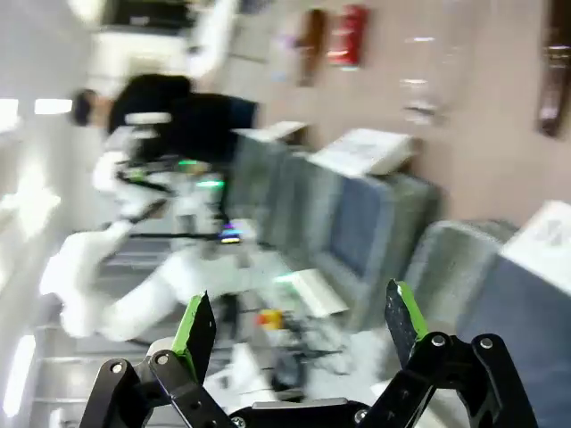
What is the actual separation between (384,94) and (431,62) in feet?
0.35

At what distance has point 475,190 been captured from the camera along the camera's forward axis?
1.161ft

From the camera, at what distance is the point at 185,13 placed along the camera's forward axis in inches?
166.21

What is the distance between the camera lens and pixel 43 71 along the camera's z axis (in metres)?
2.63

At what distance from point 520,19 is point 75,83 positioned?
5301mm

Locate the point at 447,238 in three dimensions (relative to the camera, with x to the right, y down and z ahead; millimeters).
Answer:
(170, 19, 313)

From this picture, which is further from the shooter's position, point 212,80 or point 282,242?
point 212,80

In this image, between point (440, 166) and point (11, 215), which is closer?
point (440, 166)

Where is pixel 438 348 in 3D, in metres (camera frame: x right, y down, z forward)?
(0.050, 0.041, 0.092)

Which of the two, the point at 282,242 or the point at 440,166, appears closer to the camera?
the point at 440,166

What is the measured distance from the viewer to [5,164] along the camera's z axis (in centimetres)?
218.1

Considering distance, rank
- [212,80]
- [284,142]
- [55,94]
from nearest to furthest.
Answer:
[284,142] < [212,80] < [55,94]

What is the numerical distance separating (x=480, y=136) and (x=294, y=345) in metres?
0.87

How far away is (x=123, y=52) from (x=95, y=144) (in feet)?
5.19

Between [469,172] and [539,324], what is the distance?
0.666ft

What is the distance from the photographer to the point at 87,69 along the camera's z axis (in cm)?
410.1

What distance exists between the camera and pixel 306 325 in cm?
96.4

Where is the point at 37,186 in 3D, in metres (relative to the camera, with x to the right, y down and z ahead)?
(-2.976, -0.404, 3.100)

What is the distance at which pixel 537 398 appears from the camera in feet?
0.79

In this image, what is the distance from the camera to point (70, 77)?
11.680ft

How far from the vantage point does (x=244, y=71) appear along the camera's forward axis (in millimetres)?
2130

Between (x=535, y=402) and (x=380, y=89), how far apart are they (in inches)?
20.44

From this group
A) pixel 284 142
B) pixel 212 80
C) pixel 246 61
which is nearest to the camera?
pixel 284 142
